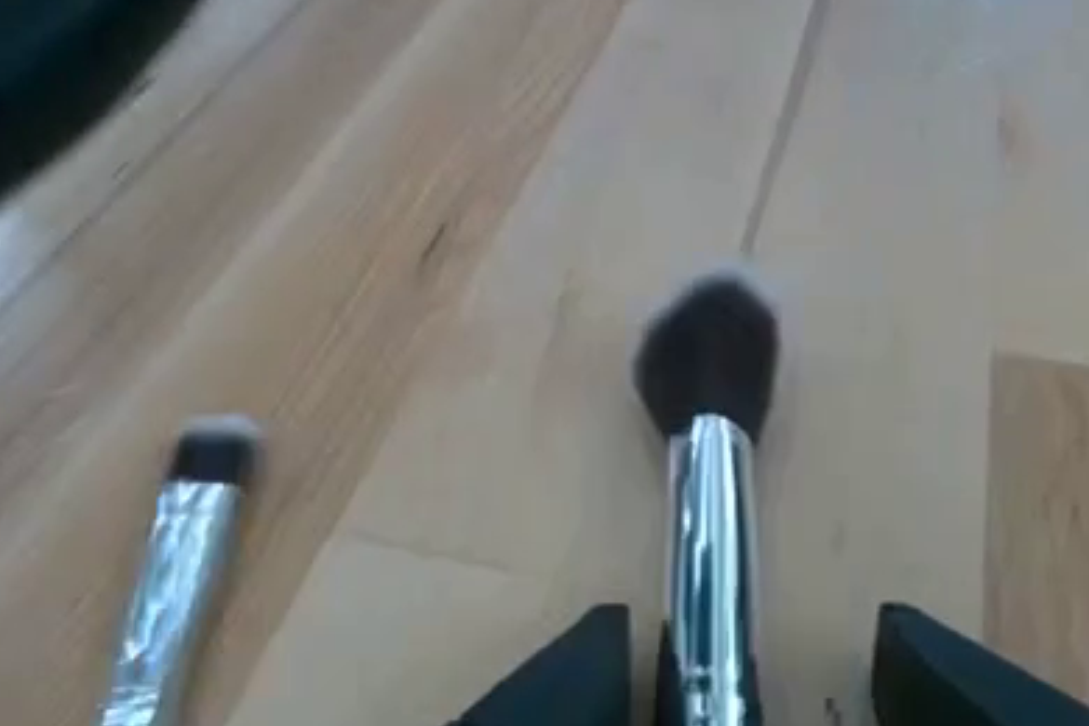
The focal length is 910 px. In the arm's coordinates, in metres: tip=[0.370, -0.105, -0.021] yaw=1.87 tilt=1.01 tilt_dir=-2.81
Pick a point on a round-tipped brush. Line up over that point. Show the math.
Round-tipped brush: at (705, 582)
Going straight down, the gripper lands at: (759, 652)
Offset right in the picture ≈ -0.006 m
Offset up in the picture ≈ 0.001 m
Picture right, in the arm's axes = (cos(yaw), sin(yaw)) = (cos(1.87), sin(1.87)) = (-0.295, 0.956)
Picture up, in the arm's axes = (-sin(yaw), cos(yaw)) = (-0.956, -0.295)
Move = offset right · picture right + offset up · picture up = -0.006 · (-0.295, 0.956) + 0.001 · (-0.956, -0.295) = (0.001, -0.006) m
New position = tip + move = (0.370, -0.105) + (0.001, -0.006) = (0.371, -0.111) m
Length of the move = √(0.001² + (-0.006)²) = 0.006 m
Lined up to begin with (within 0.02 m)? 0.006 < 0.02, so yes
